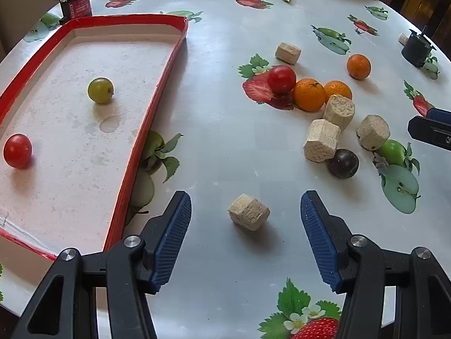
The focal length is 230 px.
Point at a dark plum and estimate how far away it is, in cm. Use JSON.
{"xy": [342, 164], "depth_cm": 18.0}
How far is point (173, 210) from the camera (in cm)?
9.7
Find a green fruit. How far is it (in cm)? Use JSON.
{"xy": [100, 90], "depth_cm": 19.0}
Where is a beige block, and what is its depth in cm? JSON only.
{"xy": [248, 211], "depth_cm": 14.6}
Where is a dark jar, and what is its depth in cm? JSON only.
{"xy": [75, 2], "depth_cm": 27.1}
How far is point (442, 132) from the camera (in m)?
0.125
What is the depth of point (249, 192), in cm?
17.7
